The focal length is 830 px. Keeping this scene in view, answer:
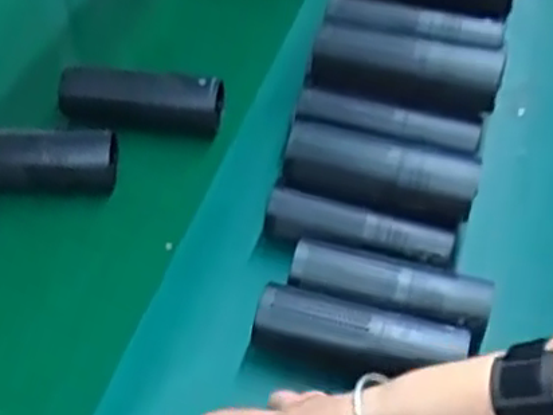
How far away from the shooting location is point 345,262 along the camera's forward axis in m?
0.676

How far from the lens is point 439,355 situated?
0.626 meters

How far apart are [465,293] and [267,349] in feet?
0.536

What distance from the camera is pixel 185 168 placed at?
0.860 meters

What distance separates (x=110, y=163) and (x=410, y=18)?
1.019 feet

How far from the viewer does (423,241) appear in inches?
27.80

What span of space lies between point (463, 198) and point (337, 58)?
0.551 feet

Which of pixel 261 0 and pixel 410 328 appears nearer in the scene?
pixel 410 328

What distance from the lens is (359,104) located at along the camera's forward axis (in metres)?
0.728

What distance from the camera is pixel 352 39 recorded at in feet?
2.454

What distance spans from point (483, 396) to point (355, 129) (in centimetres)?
32.6

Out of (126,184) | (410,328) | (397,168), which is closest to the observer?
(410,328)

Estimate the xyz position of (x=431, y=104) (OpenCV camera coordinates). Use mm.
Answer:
(137, -91, 729)

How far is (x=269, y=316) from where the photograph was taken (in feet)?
2.102

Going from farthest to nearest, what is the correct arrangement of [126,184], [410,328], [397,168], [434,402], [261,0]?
1. [261,0]
2. [126,184]
3. [397,168]
4. [410,328]
5. [434,402]

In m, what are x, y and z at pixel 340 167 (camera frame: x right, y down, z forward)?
(0.055, -0.035, 0.711)

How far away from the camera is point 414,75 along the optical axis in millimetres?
731

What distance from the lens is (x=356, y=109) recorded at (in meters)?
0.727

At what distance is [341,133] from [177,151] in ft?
0.676

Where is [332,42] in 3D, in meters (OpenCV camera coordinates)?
(0.050, -0.148, 0.743)

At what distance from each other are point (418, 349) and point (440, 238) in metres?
0.117

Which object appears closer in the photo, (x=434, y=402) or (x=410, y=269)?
(x=434, y=402)

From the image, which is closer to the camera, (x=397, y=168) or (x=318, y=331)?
(x=318, y=331)
